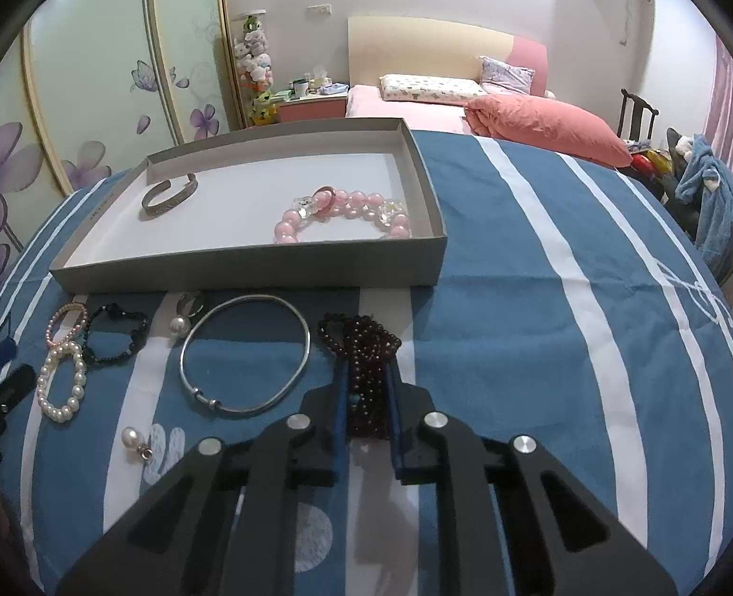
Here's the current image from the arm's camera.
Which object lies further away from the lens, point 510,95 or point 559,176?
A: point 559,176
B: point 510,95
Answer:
B
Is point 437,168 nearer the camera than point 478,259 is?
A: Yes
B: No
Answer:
B
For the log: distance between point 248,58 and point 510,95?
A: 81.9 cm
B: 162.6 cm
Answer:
B
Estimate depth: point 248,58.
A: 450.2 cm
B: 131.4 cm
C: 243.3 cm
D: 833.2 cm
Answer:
B
